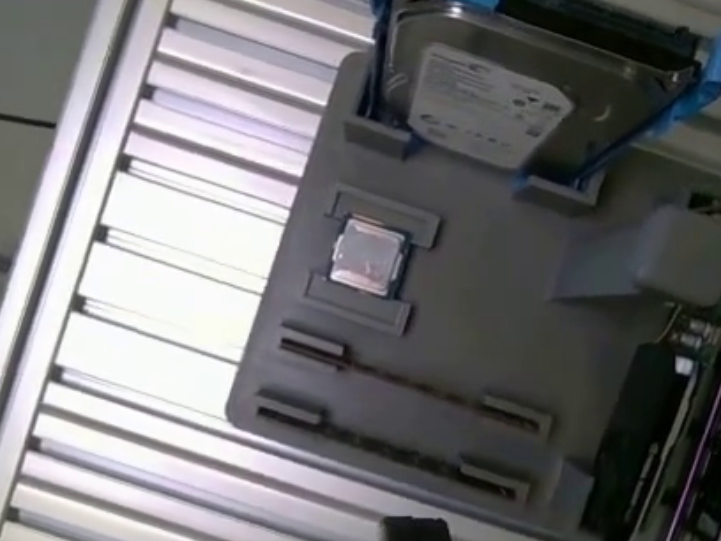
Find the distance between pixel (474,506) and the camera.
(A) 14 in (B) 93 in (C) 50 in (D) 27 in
A
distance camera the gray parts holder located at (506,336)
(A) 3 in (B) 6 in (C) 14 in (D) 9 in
C
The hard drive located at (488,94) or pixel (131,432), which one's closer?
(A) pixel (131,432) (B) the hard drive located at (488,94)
B
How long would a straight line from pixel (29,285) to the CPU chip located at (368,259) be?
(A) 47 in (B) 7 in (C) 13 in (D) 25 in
B
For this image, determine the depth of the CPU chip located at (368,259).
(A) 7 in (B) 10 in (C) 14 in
C
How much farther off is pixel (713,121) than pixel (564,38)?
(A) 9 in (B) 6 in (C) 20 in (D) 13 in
B
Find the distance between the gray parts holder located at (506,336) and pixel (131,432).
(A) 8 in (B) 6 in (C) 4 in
A
